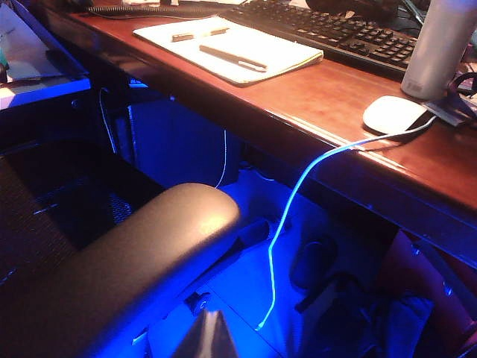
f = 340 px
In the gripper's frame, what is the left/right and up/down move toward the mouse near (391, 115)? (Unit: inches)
7.7 in to the right, then 2.4 in down.
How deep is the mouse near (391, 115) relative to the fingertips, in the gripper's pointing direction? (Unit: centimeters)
About 36.5 cm.
